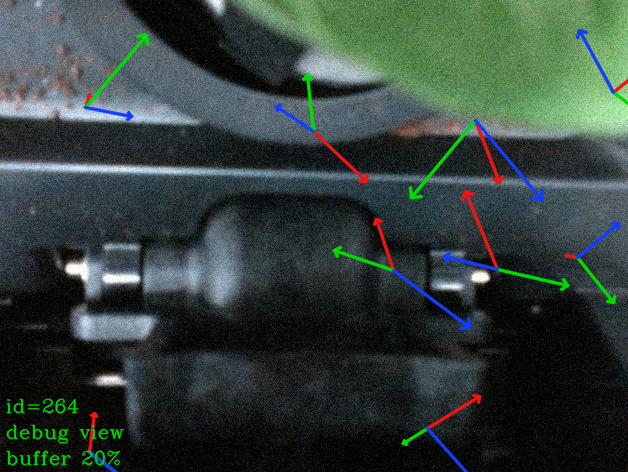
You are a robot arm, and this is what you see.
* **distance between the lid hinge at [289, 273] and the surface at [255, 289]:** 5 millimetres
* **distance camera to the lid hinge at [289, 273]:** 77 millimetres
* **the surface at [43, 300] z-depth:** 97 millimetres
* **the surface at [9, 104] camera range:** 77 millimetres
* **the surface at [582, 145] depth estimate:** 85 millimetres
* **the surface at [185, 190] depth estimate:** 76 millimetres
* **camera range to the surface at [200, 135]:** 79 millimetres
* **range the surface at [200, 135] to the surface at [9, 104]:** 24 millimetres
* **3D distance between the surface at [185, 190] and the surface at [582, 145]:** 53 millimetres
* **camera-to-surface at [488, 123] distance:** 84 millimetres
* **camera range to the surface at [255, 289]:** 76 millimetres
